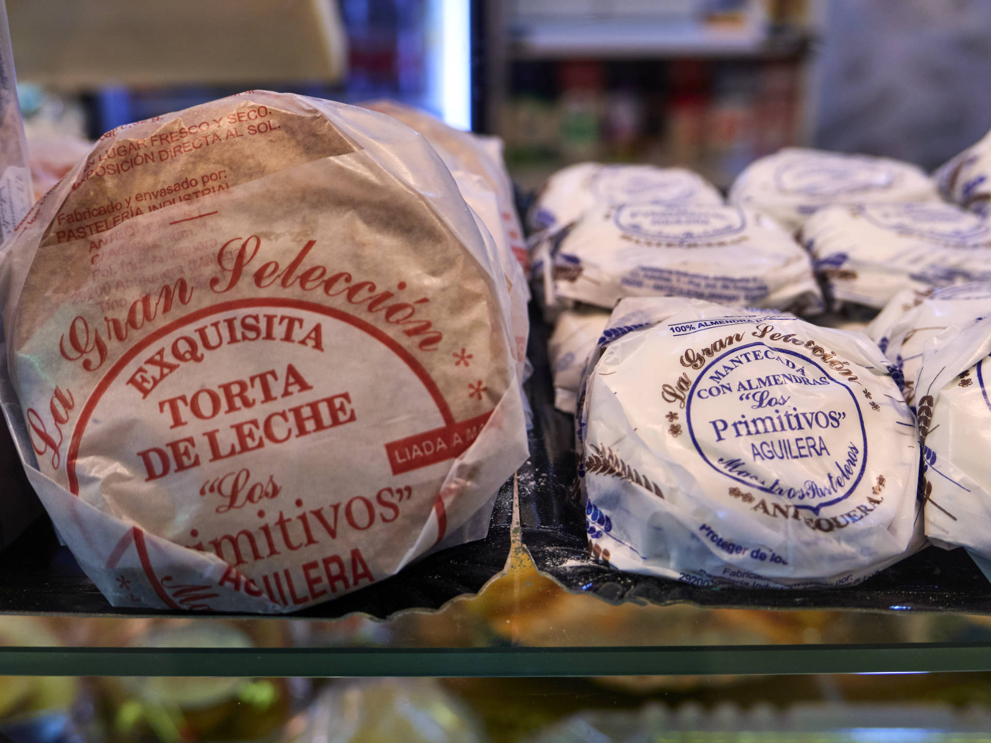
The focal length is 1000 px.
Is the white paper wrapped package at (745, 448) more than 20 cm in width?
no
